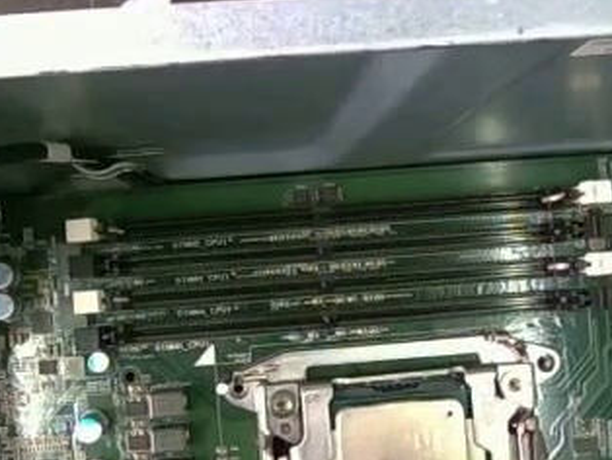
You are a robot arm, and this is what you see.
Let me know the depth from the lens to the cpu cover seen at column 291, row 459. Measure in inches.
8.7 inches.
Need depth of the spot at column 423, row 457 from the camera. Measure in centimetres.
22.4 centimetres.
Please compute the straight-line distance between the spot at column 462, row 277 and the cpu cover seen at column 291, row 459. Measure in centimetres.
7.5 centimetres.
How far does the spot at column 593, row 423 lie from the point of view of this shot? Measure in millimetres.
240 millimetres.
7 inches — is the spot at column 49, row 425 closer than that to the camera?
No.
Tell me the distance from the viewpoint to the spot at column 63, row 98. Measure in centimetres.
14.7 centimetres.
